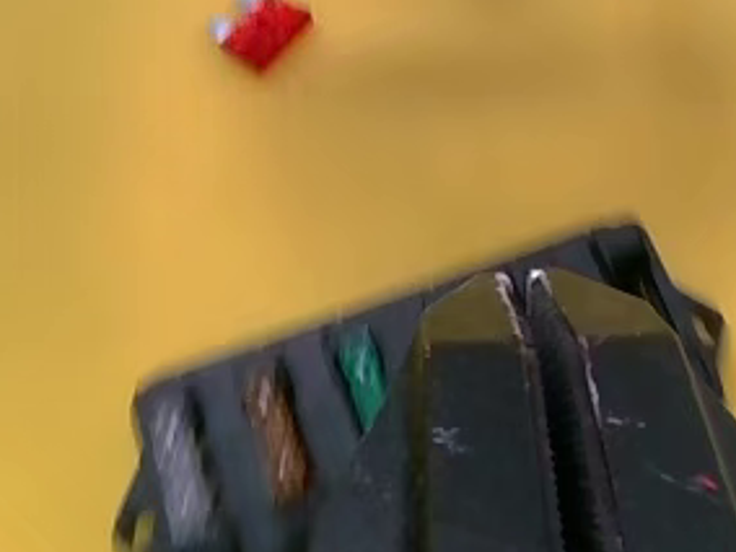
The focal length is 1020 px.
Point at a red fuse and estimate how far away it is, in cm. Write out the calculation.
Location: (268, 24)
Endpoints: (233, 53), (286, 0)
Span in the image = √((286 - 233)² + (53 - 0)²) = 75 px
Real span ≈ 1.7 cm
Depth = focal length · real span / span in the image = 1020 · 1.7 / 75 = 23.1 cm
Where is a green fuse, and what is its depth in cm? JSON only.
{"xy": [361, 361], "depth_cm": 16.4}
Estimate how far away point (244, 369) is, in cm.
16.5
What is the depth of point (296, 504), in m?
0.154
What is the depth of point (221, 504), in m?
0.156
